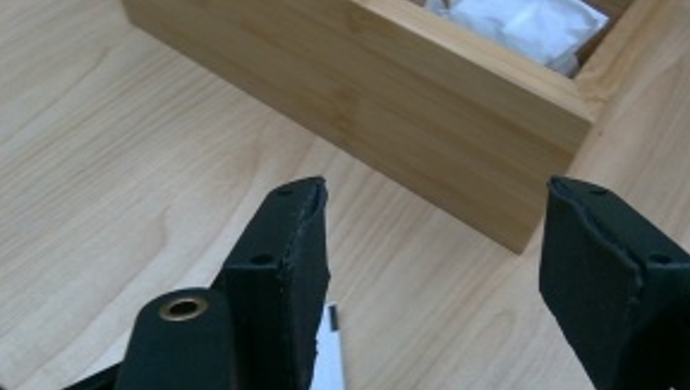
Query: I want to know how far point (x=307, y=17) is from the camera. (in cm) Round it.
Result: roughly 19 centimetres
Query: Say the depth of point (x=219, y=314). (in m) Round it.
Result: roughly 0.07 metres
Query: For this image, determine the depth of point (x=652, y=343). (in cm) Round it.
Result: roughly 7 centimetres
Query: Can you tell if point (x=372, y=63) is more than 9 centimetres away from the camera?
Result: yes
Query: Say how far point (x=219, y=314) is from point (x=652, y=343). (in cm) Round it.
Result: roughly 6 centimetres
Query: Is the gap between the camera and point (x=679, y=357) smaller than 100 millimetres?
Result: yes
